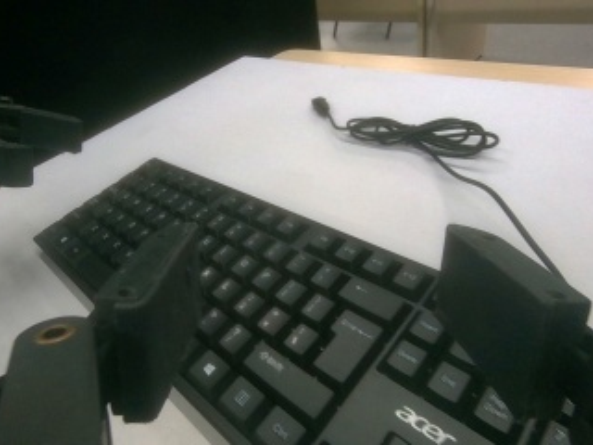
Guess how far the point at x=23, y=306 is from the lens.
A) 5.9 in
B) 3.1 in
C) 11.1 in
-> C
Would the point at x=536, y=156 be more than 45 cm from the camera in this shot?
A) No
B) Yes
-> A
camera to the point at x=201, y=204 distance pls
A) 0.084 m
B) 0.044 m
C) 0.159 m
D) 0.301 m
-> D
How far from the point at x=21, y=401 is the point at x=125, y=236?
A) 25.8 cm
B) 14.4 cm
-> A
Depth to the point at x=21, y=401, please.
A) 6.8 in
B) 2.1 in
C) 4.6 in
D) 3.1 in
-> B
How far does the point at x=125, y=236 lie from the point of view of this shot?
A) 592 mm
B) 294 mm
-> B
